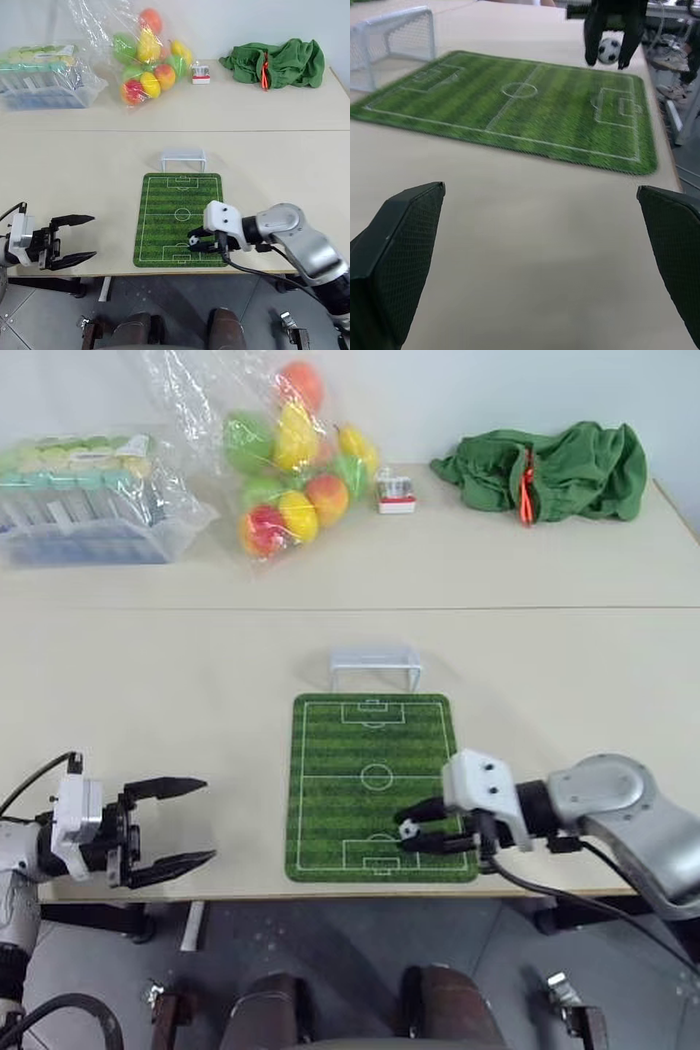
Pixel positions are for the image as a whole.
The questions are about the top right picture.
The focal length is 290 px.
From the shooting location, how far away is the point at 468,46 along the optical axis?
39.6cm

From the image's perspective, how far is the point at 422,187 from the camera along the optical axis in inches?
3.58

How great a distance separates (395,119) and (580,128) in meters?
0.140

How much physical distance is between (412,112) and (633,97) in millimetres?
196

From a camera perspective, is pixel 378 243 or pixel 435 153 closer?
pixel 378 243

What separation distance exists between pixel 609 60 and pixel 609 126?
109mm

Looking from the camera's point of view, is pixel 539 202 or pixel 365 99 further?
pixel 365 99

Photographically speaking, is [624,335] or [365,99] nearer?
[624,335]

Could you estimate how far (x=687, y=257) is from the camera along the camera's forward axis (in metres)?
0.074

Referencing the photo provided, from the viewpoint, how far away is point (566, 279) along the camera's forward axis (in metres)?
0.117

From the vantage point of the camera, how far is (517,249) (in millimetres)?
127

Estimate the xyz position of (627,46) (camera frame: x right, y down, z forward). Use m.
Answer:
(0.096, -0.122, 0.271)

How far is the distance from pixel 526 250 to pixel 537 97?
17.1cm

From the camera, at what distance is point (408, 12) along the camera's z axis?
0.865 feet

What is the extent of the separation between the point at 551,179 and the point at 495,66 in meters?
0.207

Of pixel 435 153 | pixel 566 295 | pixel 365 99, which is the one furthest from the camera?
pixel 365 99

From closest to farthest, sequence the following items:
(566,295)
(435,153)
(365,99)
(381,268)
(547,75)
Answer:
(381,268) → (566,295) → (435,153) → (365,99) → (547,75)

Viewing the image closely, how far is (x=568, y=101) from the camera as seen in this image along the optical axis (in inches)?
10.10

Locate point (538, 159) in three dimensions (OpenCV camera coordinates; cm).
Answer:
(0.9, -1.0, 18.5)

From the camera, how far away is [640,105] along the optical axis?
25.8 cm

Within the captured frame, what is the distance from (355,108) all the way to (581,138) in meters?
0.179

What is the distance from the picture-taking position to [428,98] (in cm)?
24.7

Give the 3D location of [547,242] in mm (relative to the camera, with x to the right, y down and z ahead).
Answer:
(10, 31, 132)
